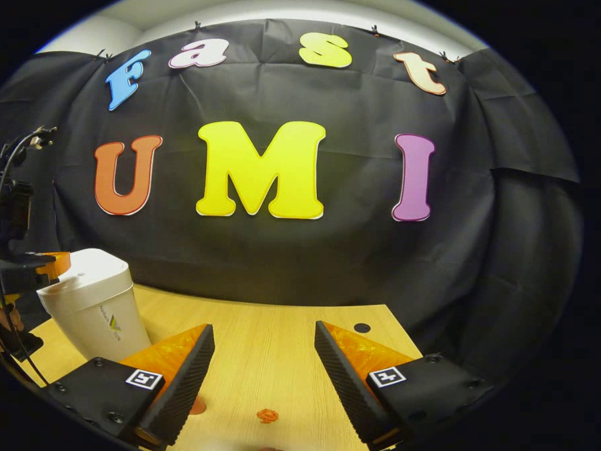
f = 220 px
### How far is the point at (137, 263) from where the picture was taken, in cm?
58.8 cm

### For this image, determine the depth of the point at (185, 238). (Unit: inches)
23.3 in

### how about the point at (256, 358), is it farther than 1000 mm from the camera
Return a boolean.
false

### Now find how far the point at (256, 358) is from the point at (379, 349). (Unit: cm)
45.5 cm

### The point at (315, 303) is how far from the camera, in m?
0.687 m

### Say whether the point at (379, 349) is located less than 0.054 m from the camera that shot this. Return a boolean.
false

